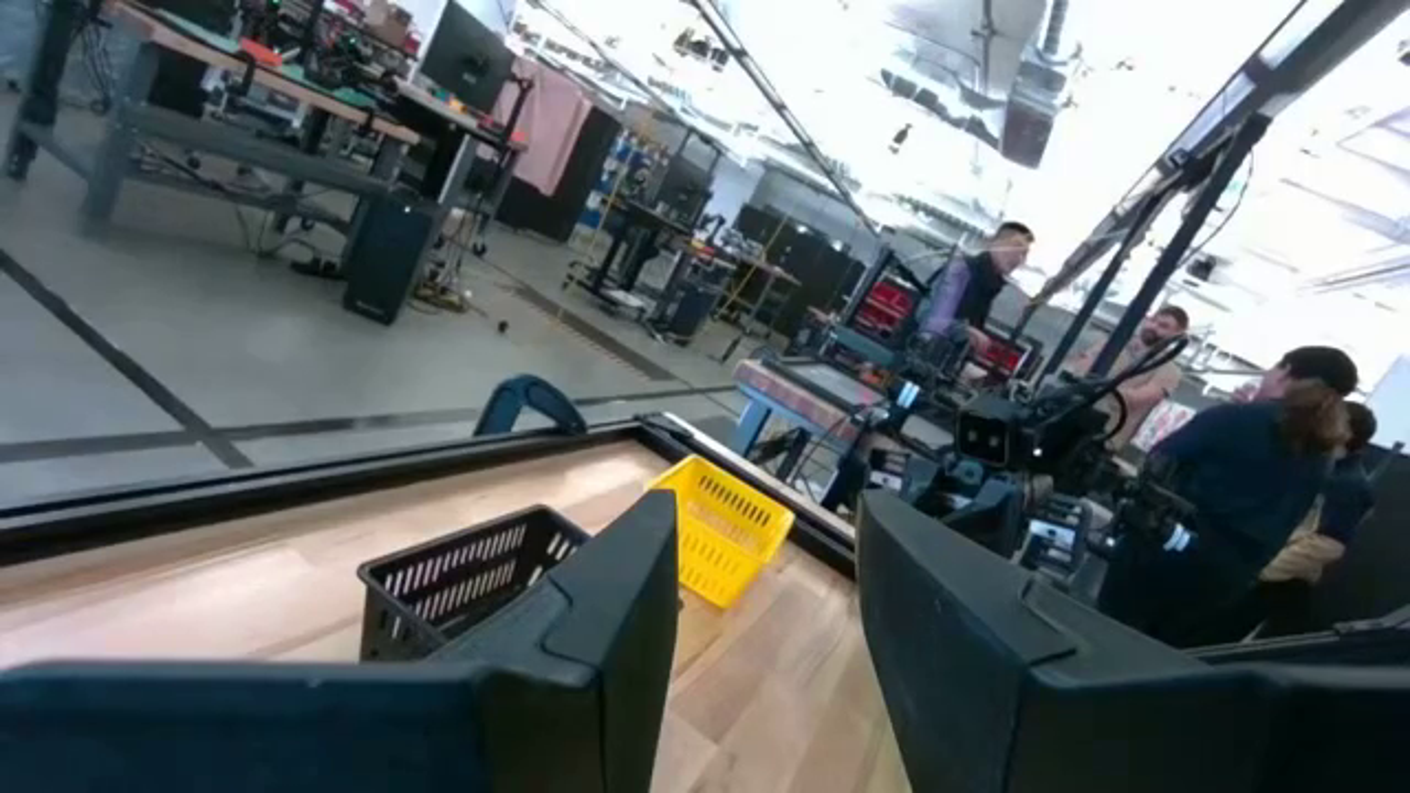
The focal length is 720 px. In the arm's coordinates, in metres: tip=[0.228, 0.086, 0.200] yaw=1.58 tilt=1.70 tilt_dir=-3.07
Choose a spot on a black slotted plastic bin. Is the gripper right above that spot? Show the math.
Black slotted plastic bin: pixel (443, 582)
Going straight down, the gripper lands: below the picture
Gap right in the picture: about -0.079 m
Gap up in the picture: about 0.245 m
Picture right, in the arm's axes = (cos(yaw), sin(yaw)) = (cos(1.58), sin(1.58)) = (-0.009, 1.000)
Picture up, in the arm's axes = (-sin(yaw), cos(yaw)) = (-1.000, -0.009)
Move = gap right * picture right + gap up * picture up = -0.079 * (-0.009, 1.000) + 0.245 * (-1.000, -0.009) = (-0.244, -0.081) m
Target = tip + move = (0.228, 0.086) + (-0.244, -0.081) = (-0.016, 0.005) m
Distance to move = sqrt((-0.244)^2 + (-0.081)^2) = 0.257 m
Lined up (within 0.02 m)? 0.257 >= 0.02, so no
